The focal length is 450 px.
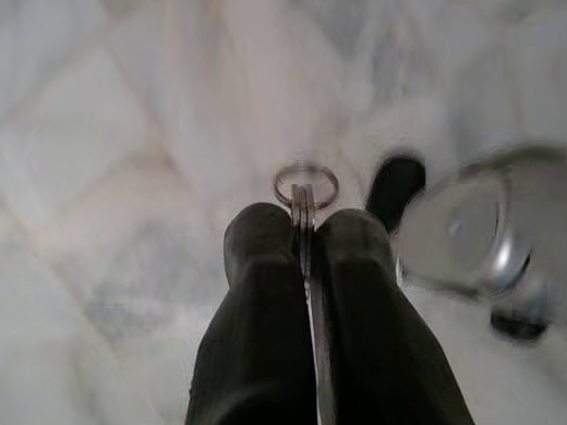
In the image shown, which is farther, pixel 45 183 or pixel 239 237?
pixel 45 183

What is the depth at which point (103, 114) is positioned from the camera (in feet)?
2.117

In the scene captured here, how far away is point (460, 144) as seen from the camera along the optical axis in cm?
63.7

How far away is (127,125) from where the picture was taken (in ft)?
2.121

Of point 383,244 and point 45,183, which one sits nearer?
point 383,244

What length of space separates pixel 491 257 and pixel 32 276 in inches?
26.79

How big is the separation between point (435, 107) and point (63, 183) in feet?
1.825

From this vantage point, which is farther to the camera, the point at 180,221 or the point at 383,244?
the point at 180,221

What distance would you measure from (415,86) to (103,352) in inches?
24.56

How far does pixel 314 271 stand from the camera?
0.296 ft

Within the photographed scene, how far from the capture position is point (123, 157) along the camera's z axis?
25.73 inches

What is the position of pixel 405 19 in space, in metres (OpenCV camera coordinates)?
(0.164, -0.262, 0.609)

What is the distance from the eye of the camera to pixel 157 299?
682mm

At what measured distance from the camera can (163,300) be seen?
68.2cm

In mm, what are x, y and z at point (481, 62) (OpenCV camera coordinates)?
(270, -205, 617)

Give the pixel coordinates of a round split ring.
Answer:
(303, 187)

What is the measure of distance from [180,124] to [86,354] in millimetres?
401

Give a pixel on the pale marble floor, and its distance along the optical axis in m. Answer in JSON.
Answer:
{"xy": [60, 142], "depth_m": 0.655}

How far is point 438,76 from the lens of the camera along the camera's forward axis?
0.621 metres
